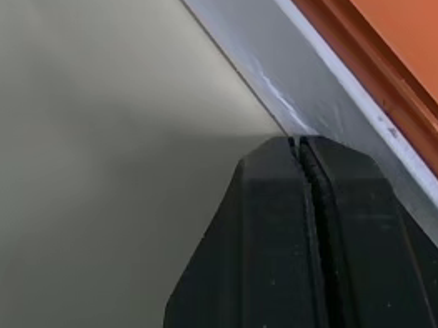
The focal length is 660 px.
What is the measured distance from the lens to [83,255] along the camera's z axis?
0.091m

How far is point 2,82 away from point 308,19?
0.150 ft

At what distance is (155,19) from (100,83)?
0.60 inches

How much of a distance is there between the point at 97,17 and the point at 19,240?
0.120 ft

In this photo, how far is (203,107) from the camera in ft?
0.333

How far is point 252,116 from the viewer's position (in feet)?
0.334

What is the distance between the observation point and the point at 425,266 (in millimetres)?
65

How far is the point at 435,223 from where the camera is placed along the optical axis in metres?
0.087

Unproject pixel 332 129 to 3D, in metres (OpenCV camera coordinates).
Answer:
(0.016, -0.005, 0.095)

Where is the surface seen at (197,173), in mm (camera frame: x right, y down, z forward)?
(-3, 1, 97)

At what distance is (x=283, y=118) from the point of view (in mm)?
100

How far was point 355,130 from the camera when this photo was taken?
9.2 cm

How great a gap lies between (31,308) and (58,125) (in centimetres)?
2.6

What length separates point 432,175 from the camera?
0.089 m

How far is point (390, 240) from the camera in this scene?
67 millimetres

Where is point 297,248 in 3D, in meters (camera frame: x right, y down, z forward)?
(0.008, 0.008, 0.065)

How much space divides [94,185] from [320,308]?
44 millimetres

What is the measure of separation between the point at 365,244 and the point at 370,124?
28mm
